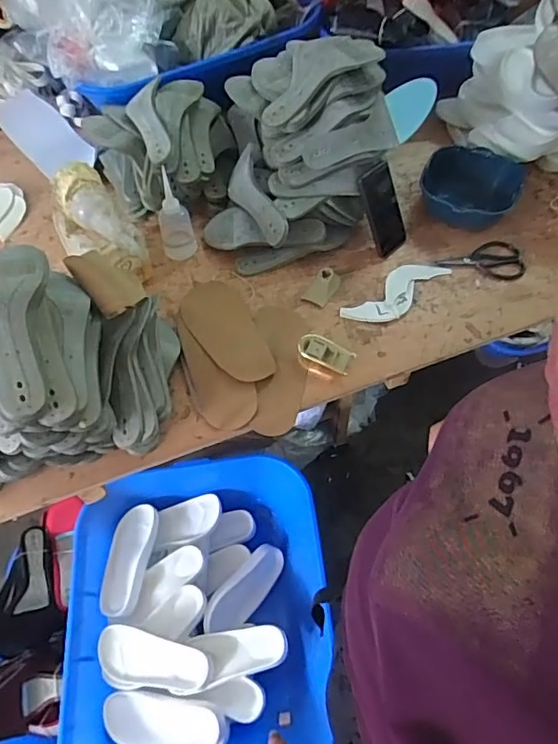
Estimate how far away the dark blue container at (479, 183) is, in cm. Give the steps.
Edges: (419, 186), (523, 186)
Physical span: about 21.1 cm
Span in pixels = 523 - 419 = 104 px
Focal length: about 520 px
Depth = focal length * physical span / span in pixels = 520 * 21.1 / 104 = 105.5 cm
